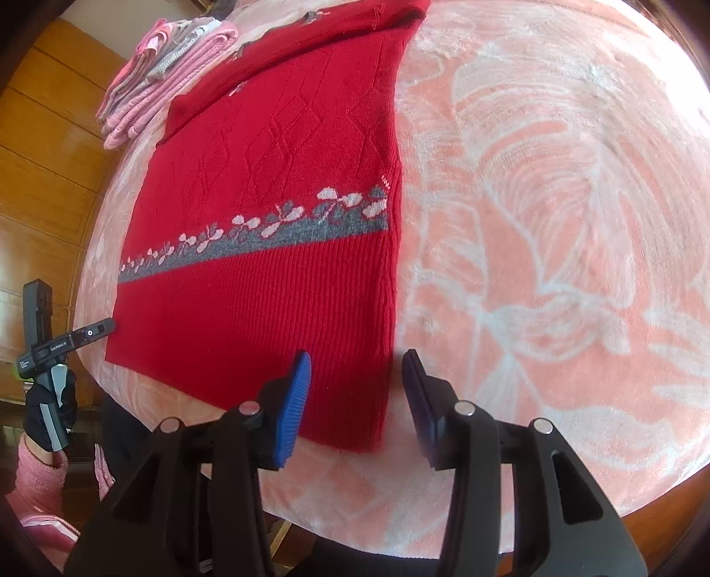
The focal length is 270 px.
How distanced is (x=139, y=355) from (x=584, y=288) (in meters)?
0.370

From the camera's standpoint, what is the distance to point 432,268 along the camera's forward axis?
0.129 metres

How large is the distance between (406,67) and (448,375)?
0.231m

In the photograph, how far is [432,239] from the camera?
0.132m

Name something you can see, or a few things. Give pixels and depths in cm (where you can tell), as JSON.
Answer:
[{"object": "red knit sweater", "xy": [266, 156], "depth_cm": 19.2}, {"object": "wooden wall", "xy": [45, 156]}, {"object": "pink floral blanket", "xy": [555, 222], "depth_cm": 10.7}]

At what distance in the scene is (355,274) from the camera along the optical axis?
0.455 ft

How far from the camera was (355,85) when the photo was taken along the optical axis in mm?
176

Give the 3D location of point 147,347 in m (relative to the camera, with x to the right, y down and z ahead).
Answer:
(-0.211, 0.057, 0.211)

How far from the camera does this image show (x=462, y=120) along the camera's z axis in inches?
5.44

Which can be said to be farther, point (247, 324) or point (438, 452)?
point (247, 324)

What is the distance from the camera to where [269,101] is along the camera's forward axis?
0.711 ft

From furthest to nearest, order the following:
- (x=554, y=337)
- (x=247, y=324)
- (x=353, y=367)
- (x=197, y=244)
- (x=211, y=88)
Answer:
(x=211, y=88), (x=197, y=244), (x=247, y=324), (x=353, y=367), (x=554, y=337)

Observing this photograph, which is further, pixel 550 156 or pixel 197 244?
pixel 197 244

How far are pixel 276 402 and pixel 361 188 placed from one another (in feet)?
0.395

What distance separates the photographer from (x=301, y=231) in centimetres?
16.0

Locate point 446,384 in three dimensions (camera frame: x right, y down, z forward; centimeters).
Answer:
(3.2, 3.3, 8.9)

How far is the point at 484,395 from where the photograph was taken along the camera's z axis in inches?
4.07

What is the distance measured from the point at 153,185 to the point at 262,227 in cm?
27.7
